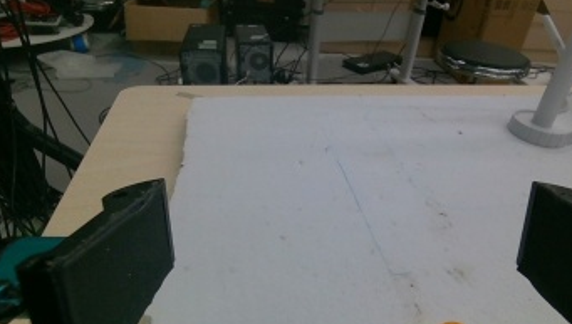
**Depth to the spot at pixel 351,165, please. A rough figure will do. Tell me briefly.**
About 31 centimeters from the camera.

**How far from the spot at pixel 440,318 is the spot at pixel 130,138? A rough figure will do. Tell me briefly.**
Approximately 32 centimeters.

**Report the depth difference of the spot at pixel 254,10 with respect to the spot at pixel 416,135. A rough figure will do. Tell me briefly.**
Around 219 centimeters deeper.

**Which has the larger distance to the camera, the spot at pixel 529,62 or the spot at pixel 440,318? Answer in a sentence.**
The spot at pixel 529,62 is further.

